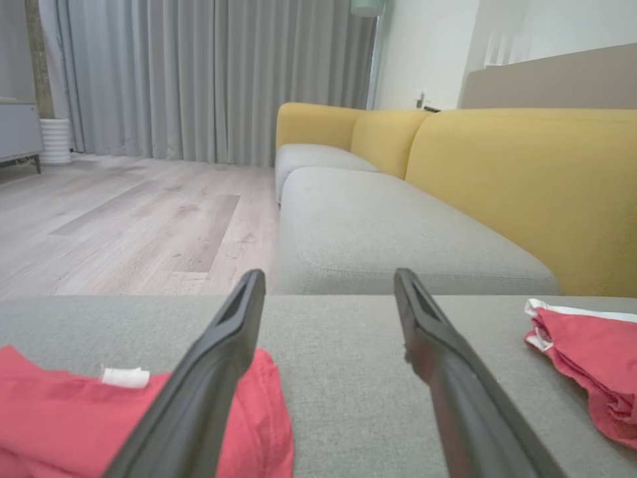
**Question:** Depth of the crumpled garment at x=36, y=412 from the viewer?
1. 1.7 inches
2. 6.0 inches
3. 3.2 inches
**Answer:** 2

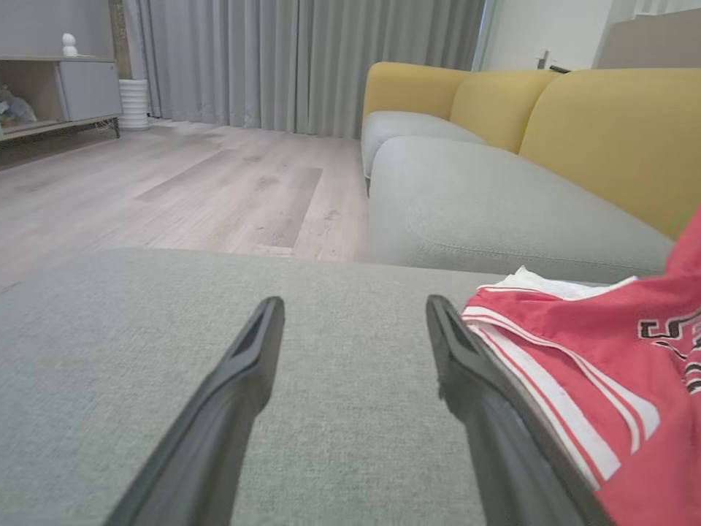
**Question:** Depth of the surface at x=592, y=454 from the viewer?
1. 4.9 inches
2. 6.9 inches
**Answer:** 2

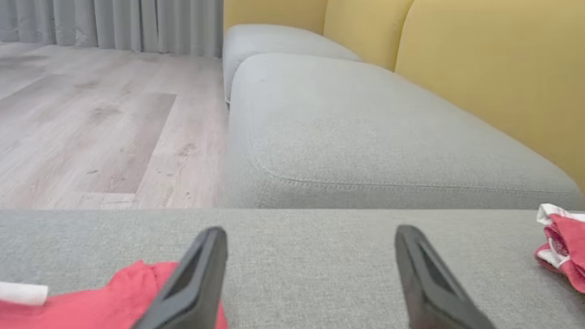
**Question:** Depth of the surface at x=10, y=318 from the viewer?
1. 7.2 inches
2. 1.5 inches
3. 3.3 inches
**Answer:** 1

